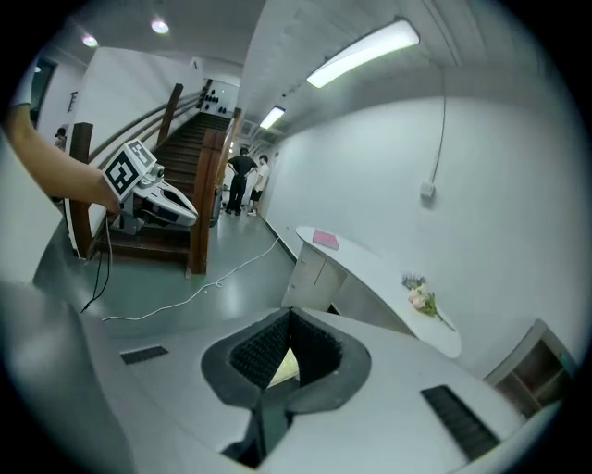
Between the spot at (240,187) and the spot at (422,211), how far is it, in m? 3.35 m.
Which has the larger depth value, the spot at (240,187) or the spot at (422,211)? The spot at (240,187).
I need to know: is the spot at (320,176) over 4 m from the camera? No.
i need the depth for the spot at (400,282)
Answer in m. 0.70 m.
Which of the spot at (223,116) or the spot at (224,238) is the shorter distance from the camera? The spot at (224,238).
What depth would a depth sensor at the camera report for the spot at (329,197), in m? 1.63 m.
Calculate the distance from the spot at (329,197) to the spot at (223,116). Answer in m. 4.44 m.
